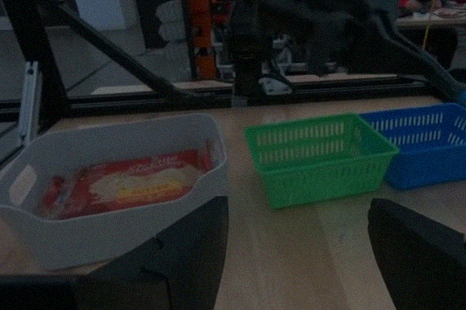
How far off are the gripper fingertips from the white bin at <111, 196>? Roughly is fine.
It's 25 cm.
